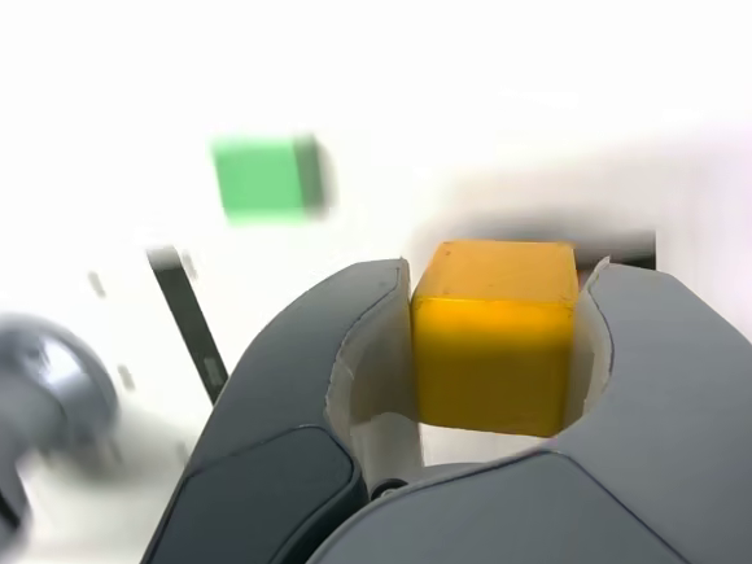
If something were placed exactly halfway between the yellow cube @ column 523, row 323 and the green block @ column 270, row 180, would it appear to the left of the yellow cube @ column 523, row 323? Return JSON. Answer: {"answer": "yes"}
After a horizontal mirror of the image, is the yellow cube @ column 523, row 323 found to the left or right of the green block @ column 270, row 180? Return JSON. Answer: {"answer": "left"}
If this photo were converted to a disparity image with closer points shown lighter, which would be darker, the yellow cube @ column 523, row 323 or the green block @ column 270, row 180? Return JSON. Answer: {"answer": "the green block"}
